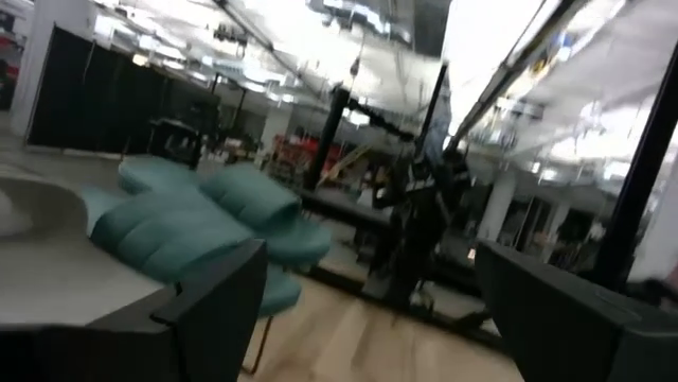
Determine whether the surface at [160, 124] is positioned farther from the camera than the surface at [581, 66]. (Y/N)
Y
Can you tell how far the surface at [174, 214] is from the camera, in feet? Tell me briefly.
About 0.8 ft from the camera.
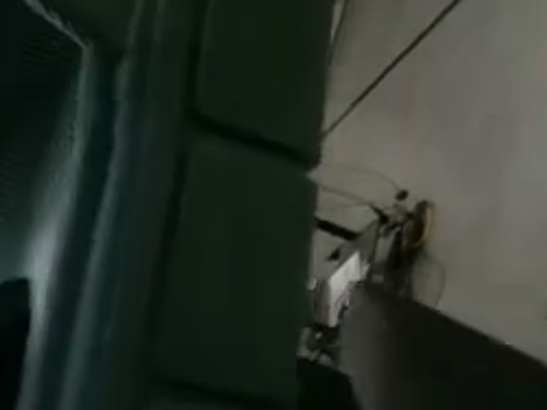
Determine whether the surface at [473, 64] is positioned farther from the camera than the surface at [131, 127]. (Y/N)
Y
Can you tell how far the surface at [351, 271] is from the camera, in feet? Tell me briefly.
About 11.3 ft from the camera.
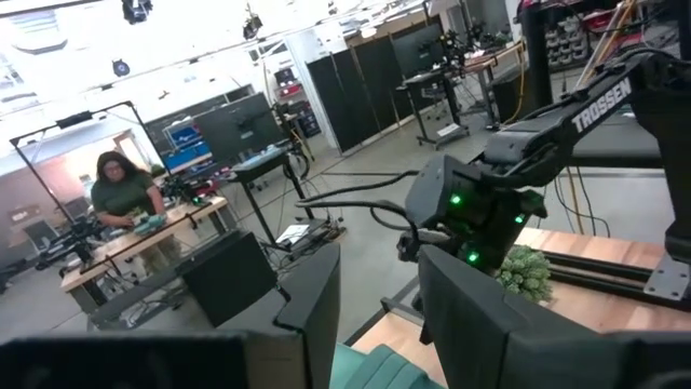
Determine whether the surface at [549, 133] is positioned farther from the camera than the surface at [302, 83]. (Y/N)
N
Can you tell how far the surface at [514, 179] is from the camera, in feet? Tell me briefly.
About 1.1 ft from the camera.
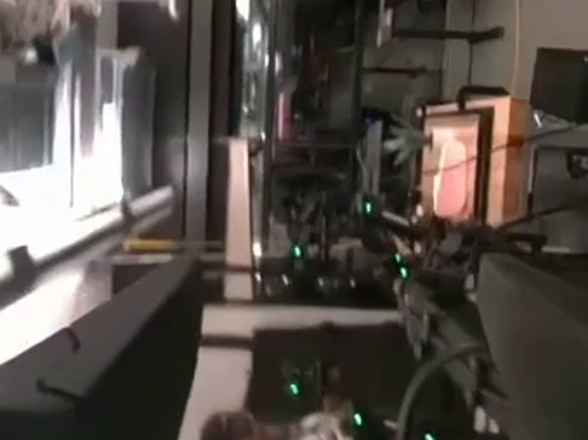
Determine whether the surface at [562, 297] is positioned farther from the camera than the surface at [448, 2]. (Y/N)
N
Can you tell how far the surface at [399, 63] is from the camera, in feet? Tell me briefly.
About 15.4 ft from the camera.
